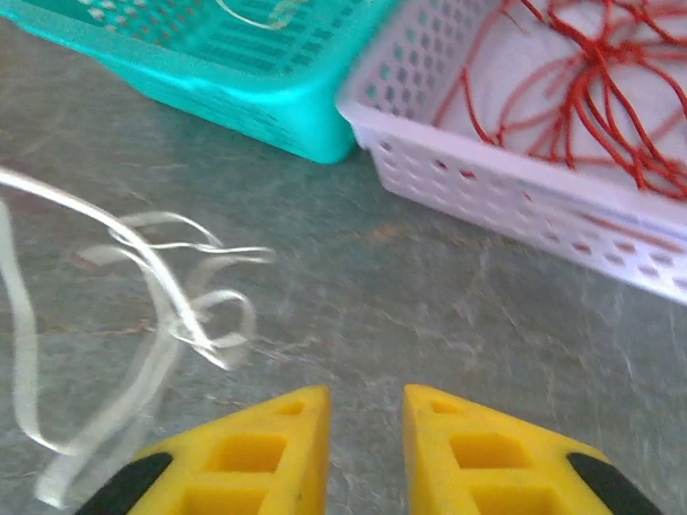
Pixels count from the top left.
**Question:** To get the teal basket at (156, 28) more centred, should the arm rotate the camera a bit left?
**Answer:** yes

**Question:** Which side of the photo is the white basket at (653, 243) on, left or right?
**Answer:** right

